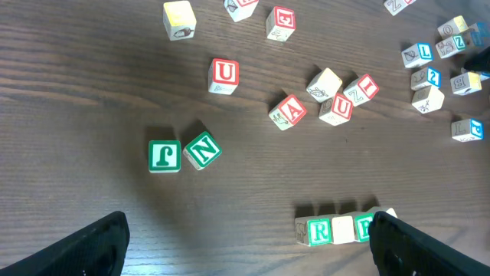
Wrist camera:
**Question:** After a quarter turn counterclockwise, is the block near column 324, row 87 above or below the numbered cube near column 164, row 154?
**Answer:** above

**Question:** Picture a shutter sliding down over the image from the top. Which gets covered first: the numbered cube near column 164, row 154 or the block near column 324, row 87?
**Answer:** the block

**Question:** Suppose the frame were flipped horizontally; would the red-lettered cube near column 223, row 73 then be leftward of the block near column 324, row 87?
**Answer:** no

